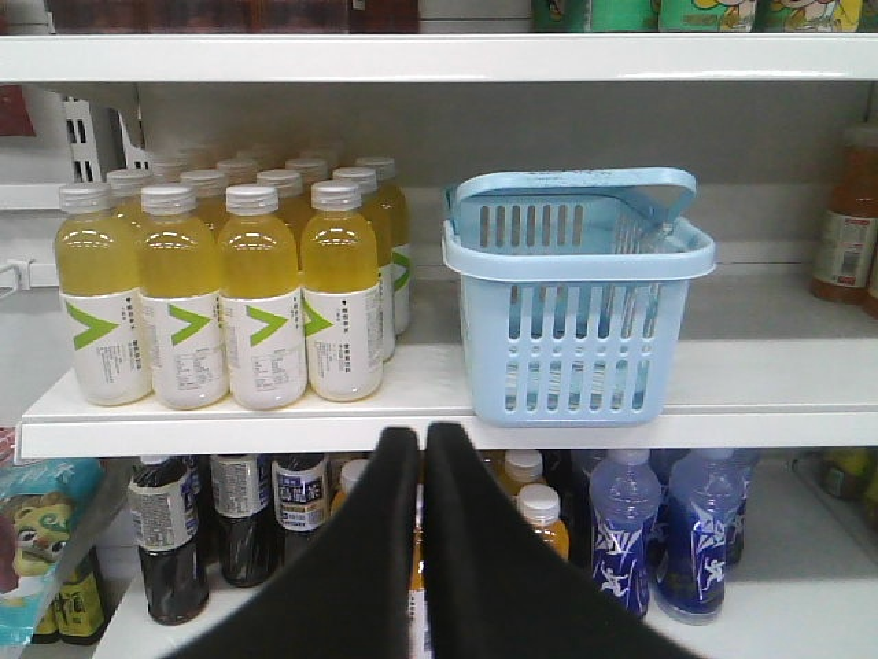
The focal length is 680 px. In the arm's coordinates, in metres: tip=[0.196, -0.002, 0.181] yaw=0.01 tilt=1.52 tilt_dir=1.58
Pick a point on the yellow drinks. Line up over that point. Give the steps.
Yellow drinks: at (261, 287)
Spot straight below the gripper: (420, 575)
Gap right in the picture: about -0.118 m
Gap up in the picture: about 0.394 m
Picture right, in the arm's axes = (cos(yaw), sin(yaw)) = (cos(0.01), sin(0.01)) = (1.000, 0.010)
Picture up, in the arm's axes = (-sin(yaw), cos(yaw)) = (-0.010, 1.000)
Move = gap right * picture right + gap up * picture up = -0.118 * (1.000, 0.010) + 0.394 * (-0.010, 1.000) = (-0.122, 0.393) m
Goal = tip + move = (0.196, -0.002) + (-0.122, 0.393) = (0.074, 0.391) m
Length of the move = sqrt((-0.122)^2 + 0.393^2) = 0.412 m
Lined up already (within 0.02 m)? 0.412 >= 0.02, so no
